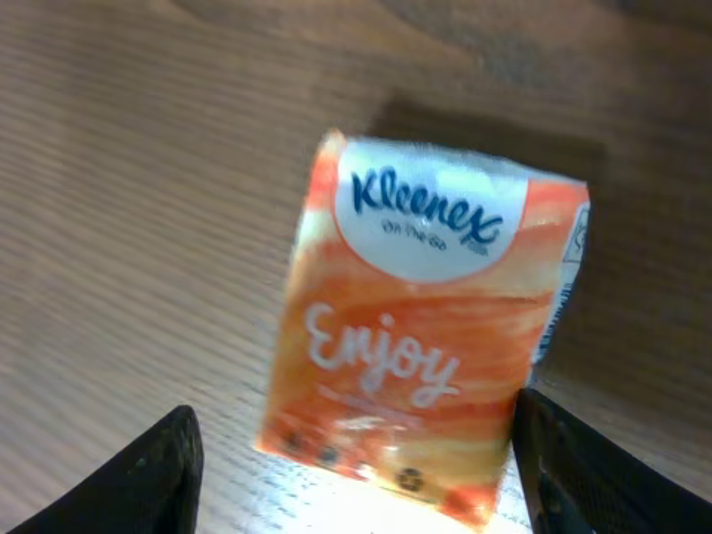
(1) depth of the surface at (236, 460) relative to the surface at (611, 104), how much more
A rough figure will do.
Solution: 3 centimetres
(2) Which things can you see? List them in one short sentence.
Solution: I can see an orange and white Kleenex tissue pack, a brown wood-grain surface and two dark gripper fingers.
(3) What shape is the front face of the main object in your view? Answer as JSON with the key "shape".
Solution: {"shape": "rectangle"}
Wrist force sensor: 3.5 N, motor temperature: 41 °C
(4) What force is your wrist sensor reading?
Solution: 3.5 N
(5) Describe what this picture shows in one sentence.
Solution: An orange and white Kleenex On The Go pack with the word "Enjoy" on it is on or just above a brown wood-grain surface, with my dark gripper fingers at the bottom edge of the view.
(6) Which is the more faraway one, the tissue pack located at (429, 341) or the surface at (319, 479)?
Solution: The surface at (319, 479)
